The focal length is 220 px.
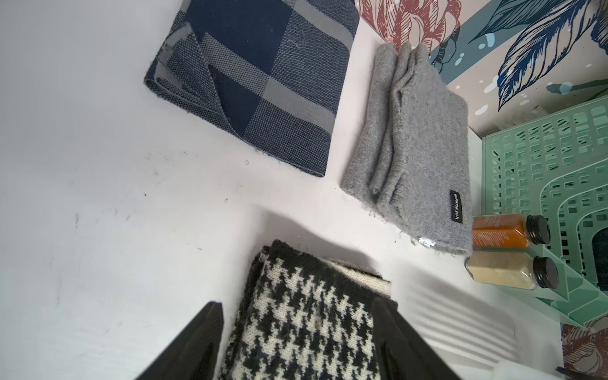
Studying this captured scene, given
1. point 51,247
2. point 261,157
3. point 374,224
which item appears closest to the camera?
point 51,247

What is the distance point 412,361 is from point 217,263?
0.196 metres

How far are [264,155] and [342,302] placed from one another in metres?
0.177

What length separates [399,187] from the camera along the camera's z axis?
29.0 centimetres

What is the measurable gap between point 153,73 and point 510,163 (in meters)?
0.649

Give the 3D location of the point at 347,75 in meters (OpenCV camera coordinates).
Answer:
(0.072, -0.179, 0.362)

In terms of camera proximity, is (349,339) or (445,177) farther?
(445,177)

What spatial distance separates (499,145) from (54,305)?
0.747 meters

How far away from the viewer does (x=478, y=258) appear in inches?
16.02

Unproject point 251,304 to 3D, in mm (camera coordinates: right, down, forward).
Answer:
(-47, 95, 194)

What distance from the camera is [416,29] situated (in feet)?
1.456

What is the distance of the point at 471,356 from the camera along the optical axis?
14.87 inches

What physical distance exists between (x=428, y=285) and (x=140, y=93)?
0.457 metres

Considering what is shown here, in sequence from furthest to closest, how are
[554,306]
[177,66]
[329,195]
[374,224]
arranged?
[554,306] > [374,224] > [329,195] > [177,66]

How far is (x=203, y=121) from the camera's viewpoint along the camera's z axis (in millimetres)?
239

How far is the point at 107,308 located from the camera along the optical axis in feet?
0.578

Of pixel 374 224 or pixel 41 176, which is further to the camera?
pixel 374 224

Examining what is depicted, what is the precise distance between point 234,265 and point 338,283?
11.0 cm

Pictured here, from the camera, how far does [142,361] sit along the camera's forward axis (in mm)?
181

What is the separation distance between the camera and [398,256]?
0.339 metres

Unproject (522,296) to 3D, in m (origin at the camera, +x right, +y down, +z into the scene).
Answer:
(0.446, 0.203, 0.461)

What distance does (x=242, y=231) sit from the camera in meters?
0.238

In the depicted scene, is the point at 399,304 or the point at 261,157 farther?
the point at 399,304
